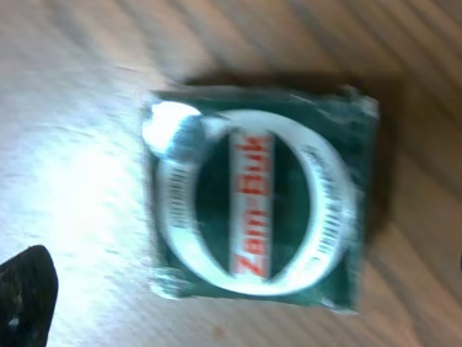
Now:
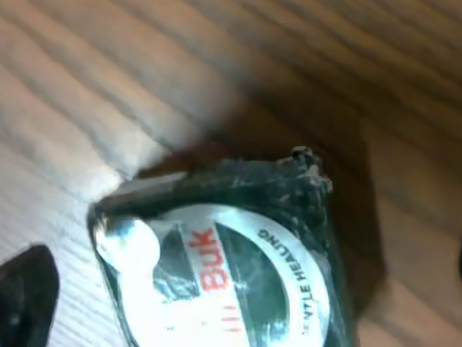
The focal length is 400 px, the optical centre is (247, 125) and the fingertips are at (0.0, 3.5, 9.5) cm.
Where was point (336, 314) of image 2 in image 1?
[358, 236]
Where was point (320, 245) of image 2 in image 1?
[357, 172]
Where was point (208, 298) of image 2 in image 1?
[240, 200]
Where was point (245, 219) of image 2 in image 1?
[298, 133]
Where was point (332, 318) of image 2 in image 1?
[353, 239]
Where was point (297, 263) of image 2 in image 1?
[334, 184]
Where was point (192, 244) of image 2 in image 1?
[241, 147]
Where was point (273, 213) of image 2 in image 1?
[325, 133]
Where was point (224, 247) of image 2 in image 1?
[270, 156]
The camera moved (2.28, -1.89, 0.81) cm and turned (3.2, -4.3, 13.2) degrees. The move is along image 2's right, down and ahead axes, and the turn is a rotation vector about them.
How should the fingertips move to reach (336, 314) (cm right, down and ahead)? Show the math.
Same point in image 1: (358, 236)
Lens distortion: small
With the camera's turn undone = (358, 236) rotated by (-3.2, 4.3, -13.2) degrees = (419, 230)
Shift in y = 230 - 314 = -84 px
Pixels from centre = 230 - 125 = 105 px
Depth = (focal length × move down - pixels from centre × move ahead) / shift = (400 × (-1.89) - 105 × 0.81) / (-84) = (-756 - 85.05) / (-84) = -841.05 / (-84) = 10.0 cm
Right of the camera = (x - centre x) × depth / focal length = (336 - 247) × 10.0 / 400 = 2.2 cm
Down from the camera = (y - centre y) × depth / focal length = (314 - 125) × 10.0 / 400 = 4.7 cm
From the fingertips = (right, down, depth) - fingertips = (2.2, 4.7, 10.0) - (0.0, 3.5, 9.5) = (2.2, 1.2, 0.5) cm
Would the fingertips close on that exact spot? maybe
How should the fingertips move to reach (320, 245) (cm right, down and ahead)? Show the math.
Same point in image 1: (357, 172)
Lens distortion: small
With the camera's turn undone = (357, 172) rotated by (-3.2, 4.3, -13.2) degrees = (401, 165)
Shift in x = 401 - 320 = 81 px
Pixels from centre = 401 - 247 = 154 px
Depth = (focal length × move right - pixels from centre × move ahead) / shift = (400 × 2.28 - 154 × 0.81) / 81 = (912 - 124.74) / 81 = 787.26 / 81 = 9.7 cm
Right of the camera = (x - centre x) × depth / focal length = (320 - 247) × 9.7 / 400 = 1.8 cm
Down from the camera = (y - centre y) × depth / focal length = (245 - 125) × 9.7 / 400 = 2.9 cm
From the fingertips = (right, down, depth) - fingertips = (1.8, 2.9, 9.7) - (0.0, 3.5, 9.5) = (1.8, -0.6, 0.2) cm
Would the fingertips close on that exact spot? yes
